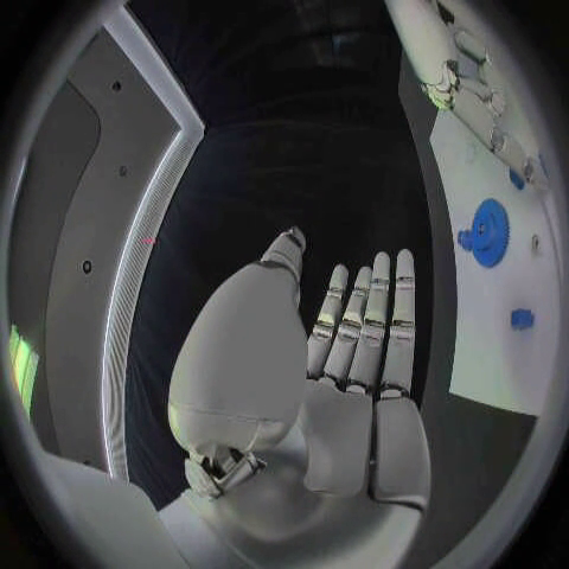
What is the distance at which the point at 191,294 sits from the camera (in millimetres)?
474

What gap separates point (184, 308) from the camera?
47.6 centimetres
